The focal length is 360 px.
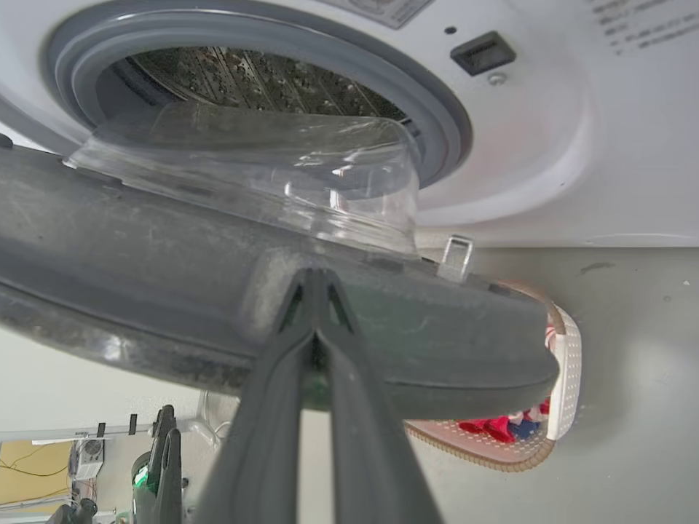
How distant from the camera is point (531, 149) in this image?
0.911 feet

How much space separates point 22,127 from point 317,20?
12.62 inches

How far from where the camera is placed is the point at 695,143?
210 millimetres

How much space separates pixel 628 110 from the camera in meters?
0.18

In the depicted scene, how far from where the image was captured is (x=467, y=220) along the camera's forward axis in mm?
439

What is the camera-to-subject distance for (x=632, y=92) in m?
0.17

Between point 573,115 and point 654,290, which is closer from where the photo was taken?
point 573,115

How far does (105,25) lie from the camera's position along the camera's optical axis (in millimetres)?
173

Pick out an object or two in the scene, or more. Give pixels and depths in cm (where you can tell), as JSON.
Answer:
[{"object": "latch hook", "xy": [458, 254]}, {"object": "grey gasket", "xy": [57, 58], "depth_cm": 20.7}]

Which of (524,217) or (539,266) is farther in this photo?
(539,266)

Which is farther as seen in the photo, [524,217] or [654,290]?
[654,290]

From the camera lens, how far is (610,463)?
50.5cm

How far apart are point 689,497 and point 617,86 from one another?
21.01 inches

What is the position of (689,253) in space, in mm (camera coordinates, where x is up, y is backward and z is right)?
(11, -485, 428)

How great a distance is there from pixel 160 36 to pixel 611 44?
0.21m

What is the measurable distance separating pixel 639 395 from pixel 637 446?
0.07 m

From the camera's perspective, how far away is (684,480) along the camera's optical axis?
451mm

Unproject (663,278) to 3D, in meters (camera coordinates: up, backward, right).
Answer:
(-0.021, -0.500, 0.406)
